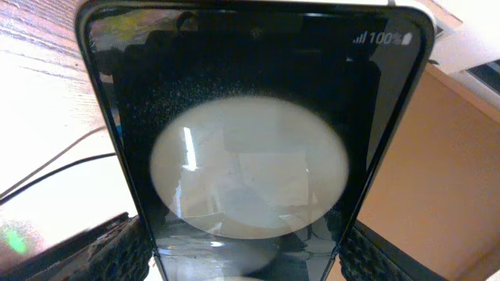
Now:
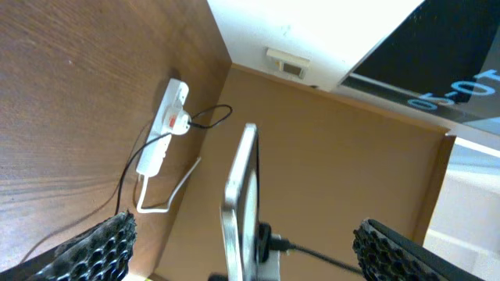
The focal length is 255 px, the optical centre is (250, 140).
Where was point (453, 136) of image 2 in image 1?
out of view
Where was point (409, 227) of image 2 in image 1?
[469, 261]
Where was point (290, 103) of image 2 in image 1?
hidden
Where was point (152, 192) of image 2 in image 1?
hidden
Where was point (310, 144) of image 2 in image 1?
hidden
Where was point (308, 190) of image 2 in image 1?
hidden
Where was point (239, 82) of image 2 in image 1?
hidden
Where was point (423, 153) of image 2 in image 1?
out of view
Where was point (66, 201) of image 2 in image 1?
hidden
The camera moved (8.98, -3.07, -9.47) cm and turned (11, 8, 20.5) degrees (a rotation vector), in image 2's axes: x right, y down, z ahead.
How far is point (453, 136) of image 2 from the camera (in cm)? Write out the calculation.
Match in image 1: out of view, so can't triangulate
Estimated depth: about 83.0 cm
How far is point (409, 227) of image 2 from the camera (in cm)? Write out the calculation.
Match in image 1: (469, 261)
Lens distortion: small
With the camera's turn undone = (469, 261) rotated by (-11, -8, -20.5) degrees = (462, 228)
Shift in x = 462 - 409 = 53 px
Pixels from centre = 462 - 250 = 212 px
Depth = (focal length * move right - pixels from centre * move ahead) / shift = (255 * 8.98 - 212 * (-9.47)) / 53 = (2289.9 - (-2007.64)) / 53 = 4297.54 / 53 = 81.1 cm
